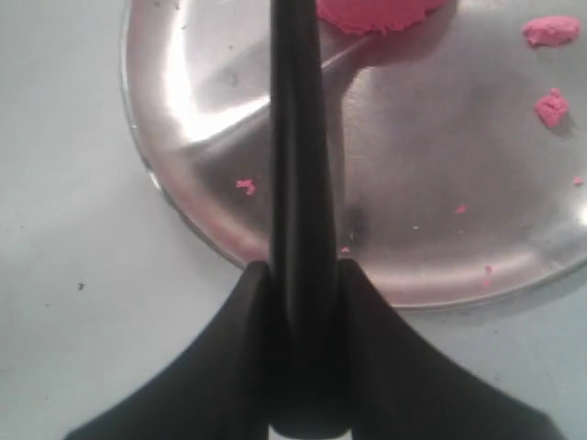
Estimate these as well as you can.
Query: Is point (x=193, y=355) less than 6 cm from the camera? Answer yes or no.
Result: No.
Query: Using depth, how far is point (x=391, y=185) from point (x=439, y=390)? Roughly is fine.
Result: Approximately 14 cm.
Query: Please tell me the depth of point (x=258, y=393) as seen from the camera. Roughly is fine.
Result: Approximately 10 cm.
